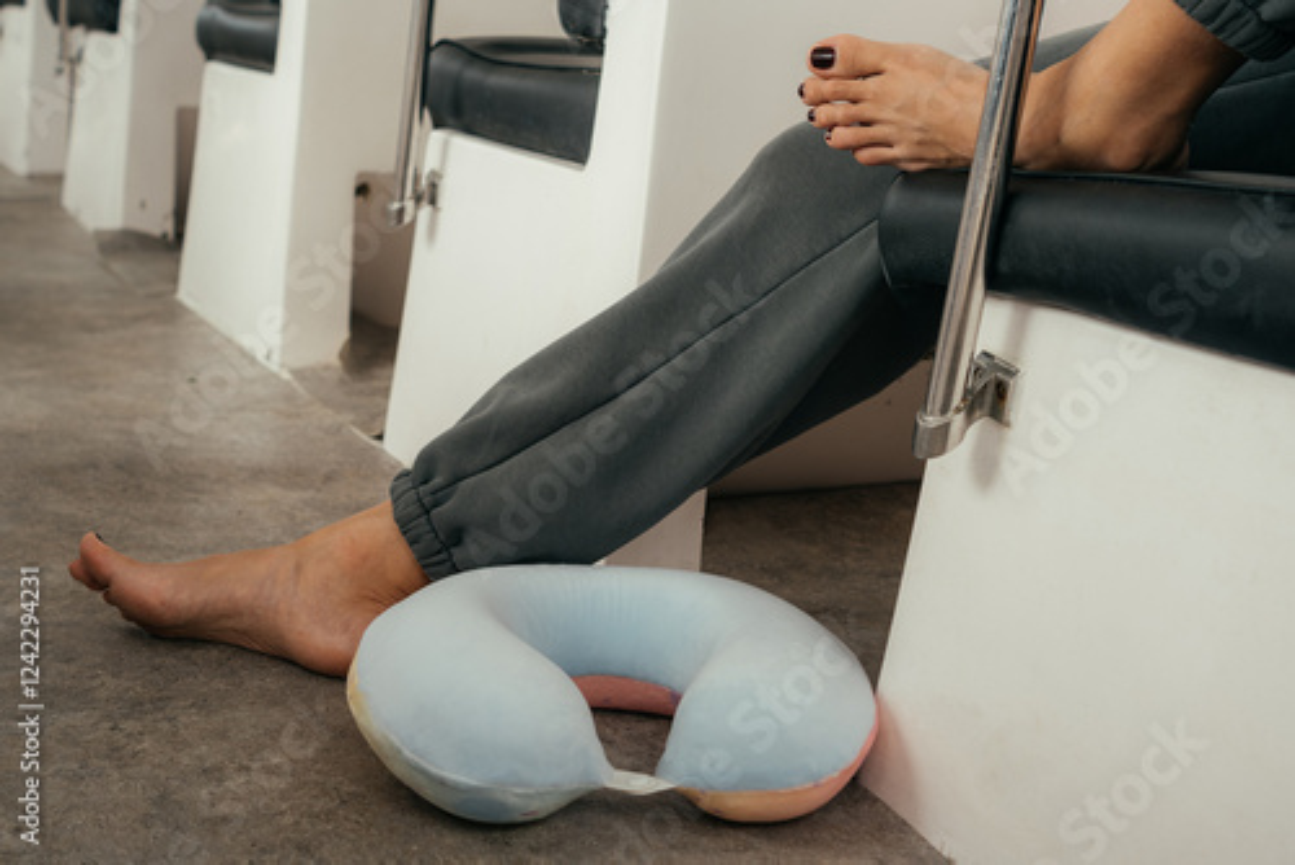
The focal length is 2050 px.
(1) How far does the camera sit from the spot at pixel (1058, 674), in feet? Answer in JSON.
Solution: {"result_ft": 4.0}
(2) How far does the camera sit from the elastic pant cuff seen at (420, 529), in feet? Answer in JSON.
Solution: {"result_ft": 4.8}
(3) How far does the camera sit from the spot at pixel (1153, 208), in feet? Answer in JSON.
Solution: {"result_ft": 3.8}
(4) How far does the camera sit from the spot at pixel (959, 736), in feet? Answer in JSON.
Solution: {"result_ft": 4.2}
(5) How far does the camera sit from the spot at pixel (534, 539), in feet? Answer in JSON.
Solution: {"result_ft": 4.8}
